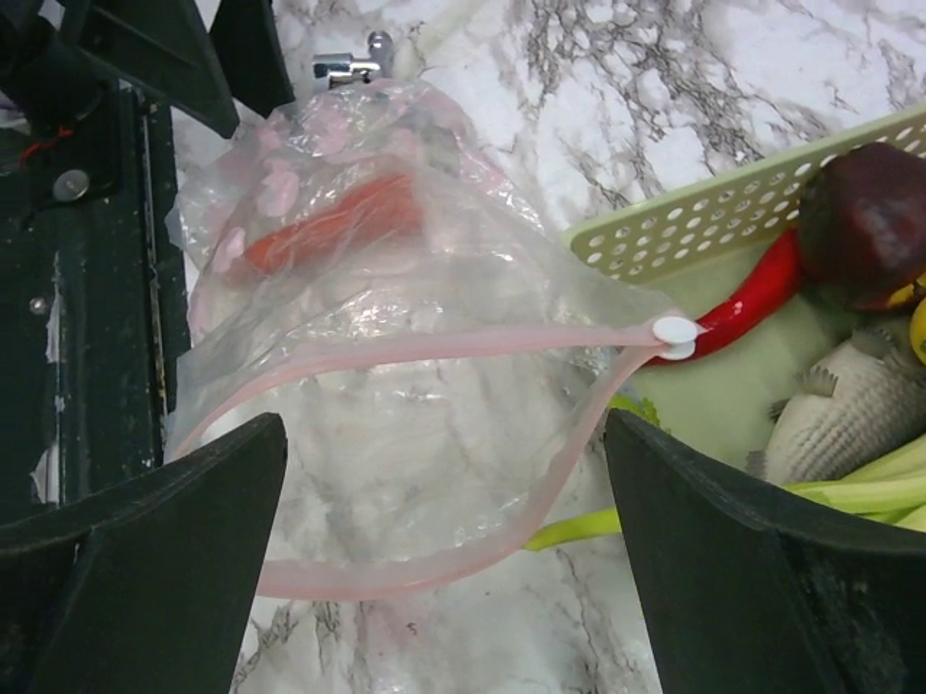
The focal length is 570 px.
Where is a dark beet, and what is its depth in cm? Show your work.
Position in the image: (863, 206)
Endpoints: (861, 146), (861, 308)
Span in pixels = 308 - 146 = 162 px
Actual span ≈ 8.1 cm
Depth = focal length × actual span / span in pixels = 570 × 8.1 / 162 = 28.5 cm
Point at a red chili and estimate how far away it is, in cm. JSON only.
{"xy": [773, 281], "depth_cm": 32.2}
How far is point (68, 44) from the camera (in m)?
0.277
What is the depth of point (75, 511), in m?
0.086
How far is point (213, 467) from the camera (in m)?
0.106
